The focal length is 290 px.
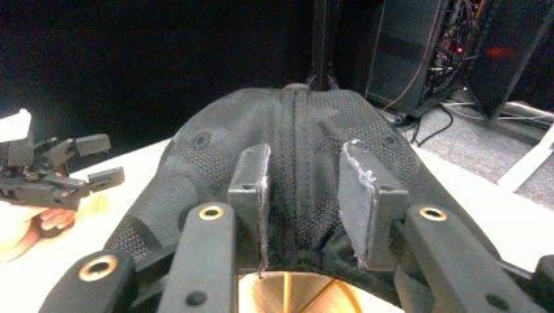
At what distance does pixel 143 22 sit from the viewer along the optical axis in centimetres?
93.2

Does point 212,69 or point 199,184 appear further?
point 212,69

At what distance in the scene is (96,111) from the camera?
964 mm

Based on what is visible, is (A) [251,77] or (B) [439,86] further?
(B) [439,86]

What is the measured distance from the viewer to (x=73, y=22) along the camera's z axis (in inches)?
31.96

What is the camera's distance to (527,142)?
157.6 cm

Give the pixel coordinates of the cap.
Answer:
[294,142]

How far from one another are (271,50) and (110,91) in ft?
2.390

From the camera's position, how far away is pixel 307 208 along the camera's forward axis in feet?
0.366

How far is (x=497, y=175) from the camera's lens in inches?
54.39

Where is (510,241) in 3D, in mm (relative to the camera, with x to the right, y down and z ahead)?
(300, 110, 362)

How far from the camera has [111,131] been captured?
3.388 ft

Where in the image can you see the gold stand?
(288, 294)

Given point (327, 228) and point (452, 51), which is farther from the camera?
point (452, 51)

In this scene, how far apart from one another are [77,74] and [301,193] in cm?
102.6

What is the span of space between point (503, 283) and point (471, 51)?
7.062ft

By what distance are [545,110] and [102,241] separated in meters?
2.182

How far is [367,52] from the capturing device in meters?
1.440

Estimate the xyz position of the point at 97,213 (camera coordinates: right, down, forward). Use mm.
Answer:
(-263, 84, 415)
